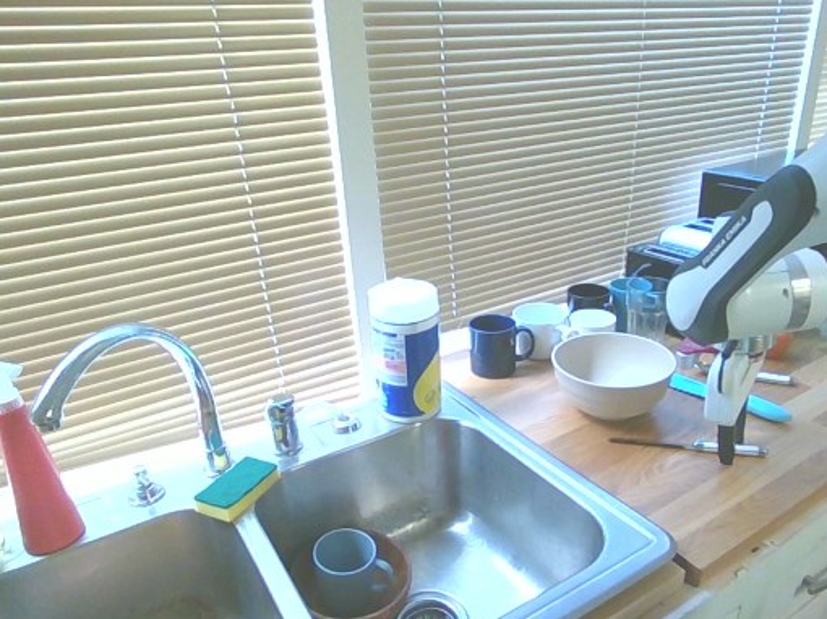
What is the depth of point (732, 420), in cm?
78.2
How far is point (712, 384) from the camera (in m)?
0.783
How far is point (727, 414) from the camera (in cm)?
78.1
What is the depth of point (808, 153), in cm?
54.8
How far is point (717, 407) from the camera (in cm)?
78.6
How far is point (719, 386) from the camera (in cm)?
77.2
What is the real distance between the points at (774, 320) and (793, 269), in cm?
5.7
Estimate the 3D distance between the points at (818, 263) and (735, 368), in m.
0.157
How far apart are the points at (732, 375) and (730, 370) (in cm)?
0.7
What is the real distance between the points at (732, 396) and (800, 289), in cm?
15.9
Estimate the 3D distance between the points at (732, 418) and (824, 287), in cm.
19.2
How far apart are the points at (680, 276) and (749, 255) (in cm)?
11.6
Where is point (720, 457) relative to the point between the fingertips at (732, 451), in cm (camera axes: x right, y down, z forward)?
-3.0, 0.3, -3.1
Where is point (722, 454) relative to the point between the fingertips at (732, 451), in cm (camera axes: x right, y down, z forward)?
-3.0, -0.2, -3.6
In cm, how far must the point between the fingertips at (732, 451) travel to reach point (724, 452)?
4.9
